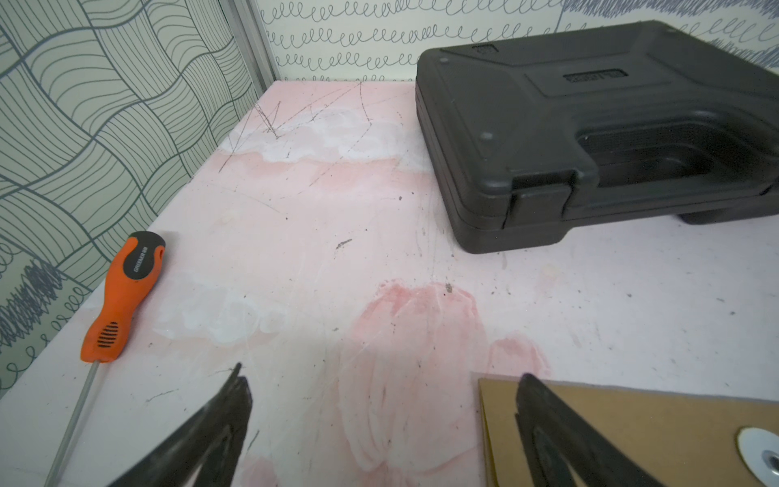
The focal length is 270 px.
Query: How far up or down in the gripper frame must the TCP shift to be aligned with the black case located at <620, 122>?
Result: Shift 71 mm up to line up.
Query: Give me the fingertip distance to the orange screwdriver located at <134, 271>.
Result: The fingertips are 194 mm from the orange screwdriver located at <134, 271>.
Query: Is the black case located at <620, 122> to your left, gripper-wise?
Result: No.
